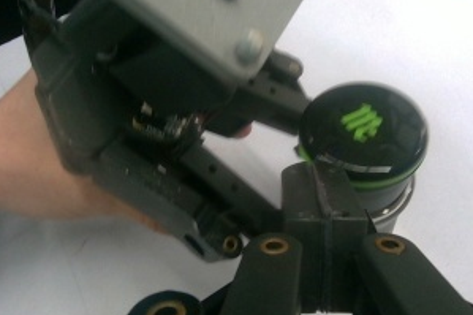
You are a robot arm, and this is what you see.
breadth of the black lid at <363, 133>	0.04 meters
